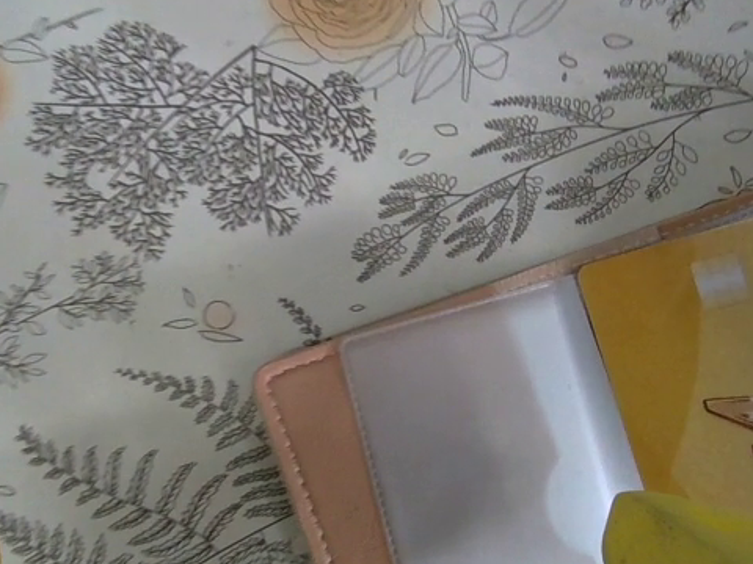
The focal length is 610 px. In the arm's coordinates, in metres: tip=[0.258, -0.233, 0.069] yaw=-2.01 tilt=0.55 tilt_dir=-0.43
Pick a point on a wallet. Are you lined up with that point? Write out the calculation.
Wallet: at (458, 439)
Spot straight below the gripper: (300, 473)
Gap right in the picture ≈ 0.036 m
Gap up in the picture ≈ 0.007 m
Picture right, in the arm's axes = (cos(yaw), sin(yaw)) = (cos(-2.01), sin(-2.01)) = (-0.425, -0.905)
Picture up, in the arm's axes = (-sin(yaw), cos(yaw)) = (0.905, -0.425)
Move = gap right * picture right + gap up * picture up = 0.036 * (-0.425, -0.905) + 0.007 * (0.905, -0.425) = (-0.009, -0.036) m
Goal = tip + move = (0.258, -0.233) + (-0.009, -0.036) = (0.249, -0.269) m
Length of the move = sqrt((-0.009)^2 + (-0.036)^2) = 0.037 m
Lined up (within 0.02 m)? 0.037 >= 0.02, so no
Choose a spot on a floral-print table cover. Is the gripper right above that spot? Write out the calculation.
Floral-print table cover: at (99, 171)
Spot straight below the gripper: (300, 473)
Gap right in the picture ≈ -0.048 m
Gap up in the picture ≈ 0.075 m
Picture right, in the arm's axes = (cos(yaw), sin(yaw)) = (cos(-2.01), sin(-2.01)) = (-0.425, -0.905)
Picture up, in the arm's axes = (-sin(yaw), cos(yaw)) = (0.905, -0.425)
Move = gap right * picture right + gap up * picture up = -0.048 * (-0.425, -0.905) + 0.075 * (0.905, -0.425) = (0.088, 0.012) m
Goal = tip + move = (0.258, -0.233) + (0.088, 0.012) = (0.346, -0.221) m
Length of the move = sqrt(0.088^2 + 0.012^2) = 0.089 m
Lined up (within 0.02 m)? 0.089 >= 0.02, so no
